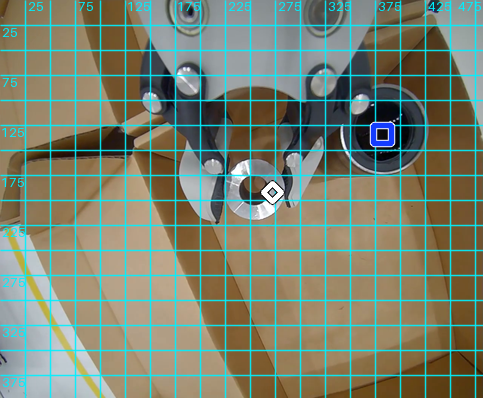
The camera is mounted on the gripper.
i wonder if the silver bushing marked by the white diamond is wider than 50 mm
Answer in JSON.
{"result": false}
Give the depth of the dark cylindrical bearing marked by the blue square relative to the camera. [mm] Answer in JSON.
{"result_mm": 110}
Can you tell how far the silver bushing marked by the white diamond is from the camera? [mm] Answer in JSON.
{"result_mm": 111}
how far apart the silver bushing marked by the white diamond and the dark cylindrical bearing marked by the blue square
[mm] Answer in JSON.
{"result_mm": 77}
